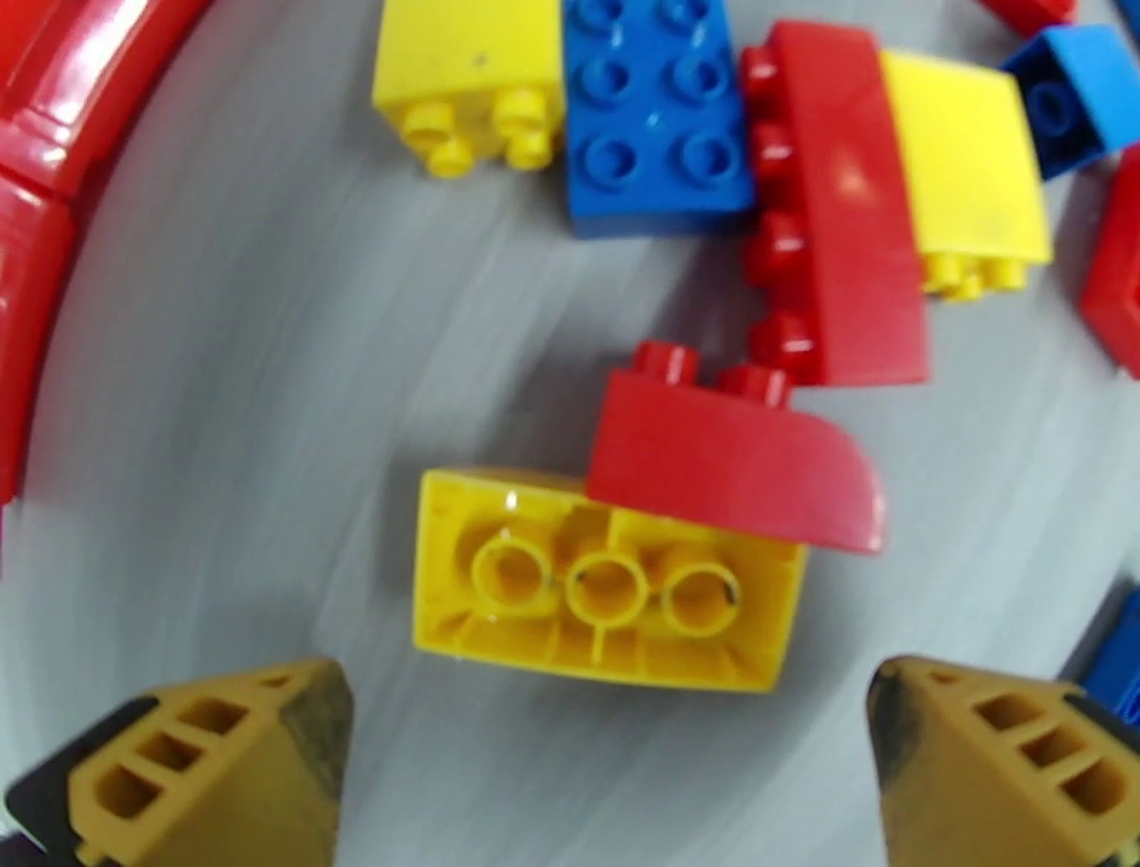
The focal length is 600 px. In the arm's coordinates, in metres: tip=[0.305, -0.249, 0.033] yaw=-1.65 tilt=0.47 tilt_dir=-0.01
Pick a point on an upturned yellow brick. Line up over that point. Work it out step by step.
Upturned yellow brick: pixel (610, 598)
Spot straight below the gripper: (611, 692)
Error right in the picture ≈ 0.000 m
Error up in the picture ≈ 0.017 m
Picture right, in the arm's axes = (cos(yaw), sin(yaw)) = (cos(-1.65), sin(-1.65)) = (-0.079, -0.997)
Picture up, in the arm's axes = (-sin(yaw), cos(yaw)) = (0.997, -0.079)
Move = error right × picture right + error up × picture up = 0.000 × (-0.079, -0.997) + 0.017 × (0.997, -0.079) = (0.017, -0.001) m
Goal = tip + move = (0.305, -0.249) + (0.017, -0.001) = (0.322, -0.250) m
Length of the move = √(0.017² + (-0.001)²) = 0.017 m
Lined up already (within 0.02 m)? 0.017 < 0.02, so yes
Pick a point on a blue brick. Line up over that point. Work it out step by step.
Blue brick: pixel (656, 114)
Spot straight below the gripper: (611, 692)
Error right in the picture ≈ 0.007 m
Error up in the picture ≈ 0.100 m
Picture right, in the arm's axes = (cos(yaw), sin(yaw)) = (cos(-1.65), sin(-1.65)) = (-0.079, -0.997)
Picture up, in the arm's axes = (-sin(yaw), cos(yaw)) = (0.997, -0.079)
Move = error right × picture right + error up × picture up = 0.007 × (-0.079, -0.997) + 0.100 × (0.997, -0.079) = (0.099, -0.015) m
Goal = tip + move = (0.305, -0.249) + (0.099, -0.015) = (0.404, -0.264) m
Length of the move = √(0.099² + (-0.015)²) = 0.100 m
Lined up already (within 0.02 m)? 0.100 ≥ 0.02, so no
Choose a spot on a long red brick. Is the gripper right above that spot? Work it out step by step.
Long red brick: pixel (841, 214)
Spot straight below the gripper: (611, 692)
Error right in the picture ≈ 0.035 m
Error up in the picture ≈ 0.080 m
Picture right, in the arm's axes = (cos(yaw), sin(yaw)) = (cos(-1.65), sin(-1.65)) = (-0.079, -0.997)
Picture up, in the arm's axes = (-sin(yaw), cos(yaw)) = (0.997, -0.079)
Move = error right × picture right + error up × picture up = 0.035 × (-0.079, -0.997) + 0.080 × (0.997, -0.079) = (0.077, -0.041) m
Goal = tip + move = (0.305, -0.249) + (0.077, -0.041) = (0.382, -0.290) m
Length of the move = √(0.077² + (-0.041)²) = 0.087 m
Lined up (within 0.02 m)? 0.087 ≥ 0.02, so no
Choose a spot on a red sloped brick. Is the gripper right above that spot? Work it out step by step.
Red sloped brick: pixel (727, 462)
Spot straight below the gripper: (611, 692)
Error right in the picture ≈ 0.017 m
Error up in the picture ≈ 0.041 m
Picture right, in the arm's axes = (cos(yaw), sin(yaw)) = (cos(-1.65), sin(-1.65)) = (-0.079, -0.997)
Picture up, in the arm's axes = (-sin(yaw), cos(yaw)) = (0.997, -0.079)
Move = error right × picture right + error up × picture up = 0.017 × (-0.079, -0.997) + 0.041 × (0.997, -0.079) = (0.040, -0.020) m
Goal = tip + move = (0.305, -0.249) + (0.040, -0.020) = (0.345, -0.269) m
Length of the move = √(0.040² + (-0.020)²) = 0.045 m
Lined up (within 0.02 m)? 0.045 ≥ 0.02, so no
